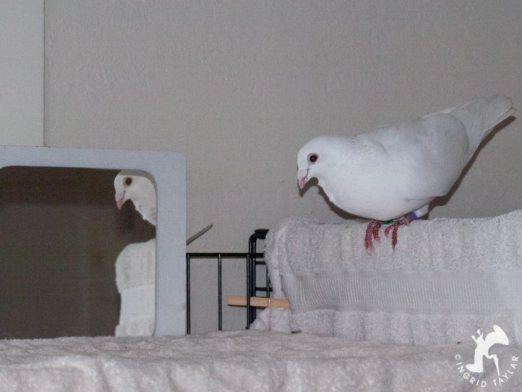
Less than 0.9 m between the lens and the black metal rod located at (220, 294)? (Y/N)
N
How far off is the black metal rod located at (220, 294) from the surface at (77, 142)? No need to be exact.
0.3 m
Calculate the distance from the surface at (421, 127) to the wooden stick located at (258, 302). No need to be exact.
0.3 m
